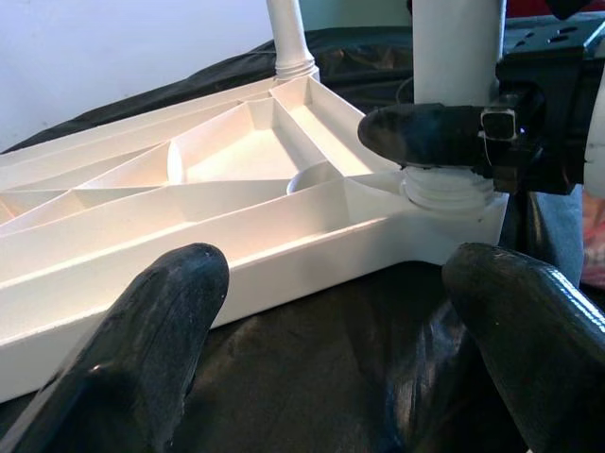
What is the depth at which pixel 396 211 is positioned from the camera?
0.20 m

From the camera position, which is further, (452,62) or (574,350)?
(452,62)

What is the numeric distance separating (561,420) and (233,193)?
0.705 feet

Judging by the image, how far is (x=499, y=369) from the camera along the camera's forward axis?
0.261ft

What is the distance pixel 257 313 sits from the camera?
0.20m

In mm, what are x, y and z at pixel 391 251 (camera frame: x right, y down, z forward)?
(45, 14, 208)

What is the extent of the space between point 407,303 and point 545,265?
0.12m

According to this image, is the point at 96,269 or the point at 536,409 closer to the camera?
the point at 536,409

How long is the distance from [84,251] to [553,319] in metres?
0.26

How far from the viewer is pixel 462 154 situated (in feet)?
0.52

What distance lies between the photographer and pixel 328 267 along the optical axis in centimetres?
20.0

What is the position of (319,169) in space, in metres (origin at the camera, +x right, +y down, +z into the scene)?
(0.007, -0.037, 0.248)

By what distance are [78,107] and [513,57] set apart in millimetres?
636

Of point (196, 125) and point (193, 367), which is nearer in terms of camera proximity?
point (193, 367)

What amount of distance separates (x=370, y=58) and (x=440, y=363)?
43.5cm

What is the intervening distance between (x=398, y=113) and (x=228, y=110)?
0.822ft

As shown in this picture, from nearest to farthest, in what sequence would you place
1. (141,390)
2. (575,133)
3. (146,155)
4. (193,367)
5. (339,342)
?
(141,390)
(193,367)
(575,133)
(339,342)
(146,155)

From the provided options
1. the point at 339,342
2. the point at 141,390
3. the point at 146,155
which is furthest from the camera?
the point at 146,155

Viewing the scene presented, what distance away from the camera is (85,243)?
0.24 meters

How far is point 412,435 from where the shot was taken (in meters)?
0.14

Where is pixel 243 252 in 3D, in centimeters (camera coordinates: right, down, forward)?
(-3.7, 1.5, 21.9)

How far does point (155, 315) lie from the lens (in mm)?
66

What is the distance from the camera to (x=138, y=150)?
12.94 inches
